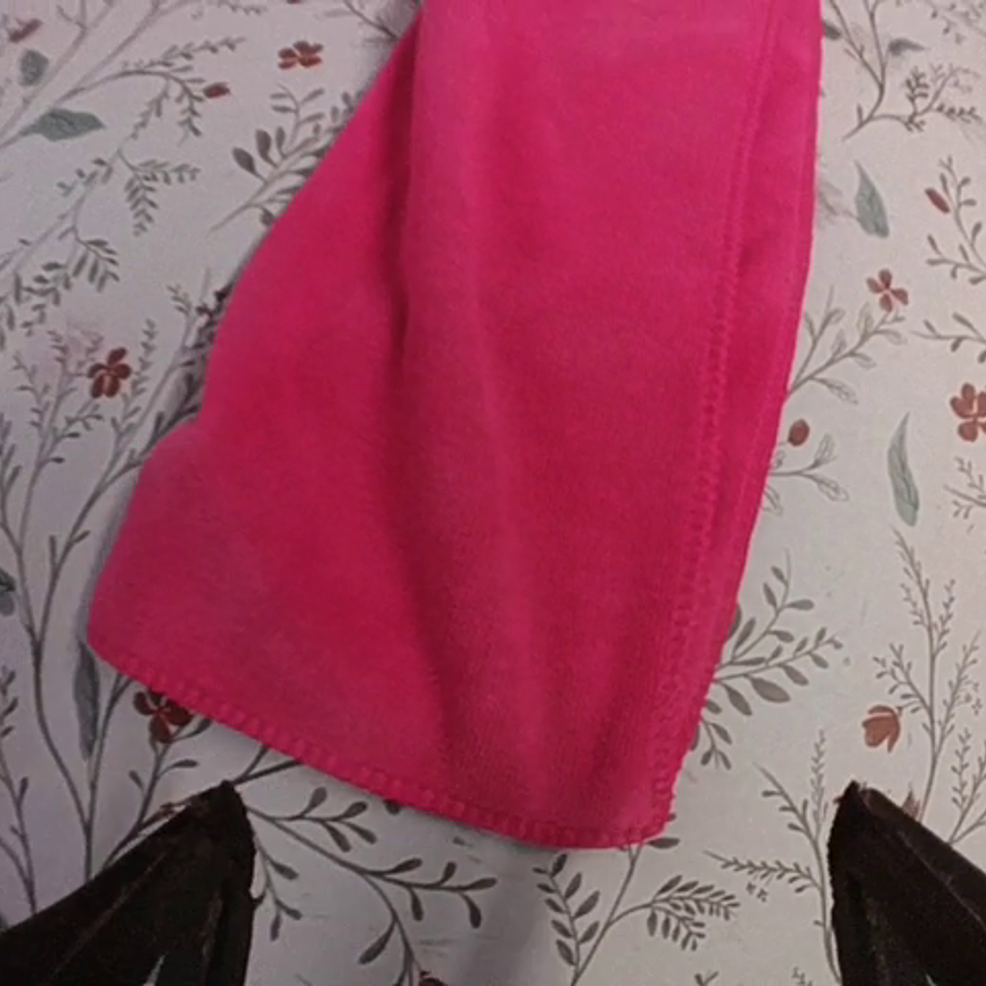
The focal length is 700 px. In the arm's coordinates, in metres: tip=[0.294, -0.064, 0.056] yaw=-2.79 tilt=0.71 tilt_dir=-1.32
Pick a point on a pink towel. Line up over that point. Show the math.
Pink towel: pixel (434, 553)
Where the gripper would land: (522, 781)
Offset right in the picture ≈ -0.019 m
Offset up in the picture ≈ 0.050 m
Picture right, in the arm's axes = (cos(yaw), sin(yaw)) = (cos(-2.79), sin(-2.79)) = (-0.939, -0.344)
Picture up, in the arm's axes = (-sin(yaw), cos(yaw)) = (0.344, -0.939)
Move = offset right * picture right + offset up * picture up = -0.019 * (-0.939, -0.344) + 0.050 * (0.344, -0.939) = (0.035, -0.040) m
New position = tip + move = (0.294, -0.064) + (0.035, -0.040) = (0.329, -0.104) m
Distance to move = sqrt(0.035^2 + (-0.040)^2) = 0.053 m
Already lined up (within 0.02 m)? 0.053 >= 0.02, so no
